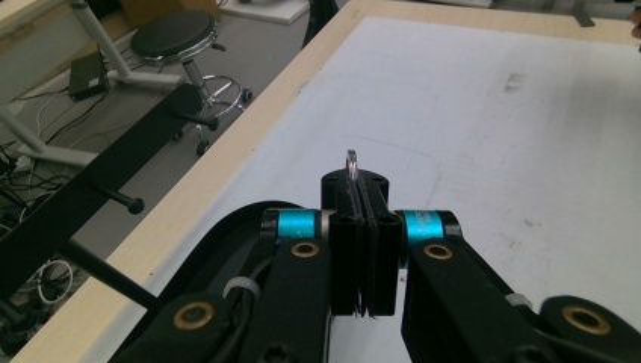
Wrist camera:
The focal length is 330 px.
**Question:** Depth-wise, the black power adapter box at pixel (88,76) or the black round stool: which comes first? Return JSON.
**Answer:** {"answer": "black round stool"}

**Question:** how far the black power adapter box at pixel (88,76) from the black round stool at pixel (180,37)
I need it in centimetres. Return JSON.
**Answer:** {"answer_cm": 111.8}

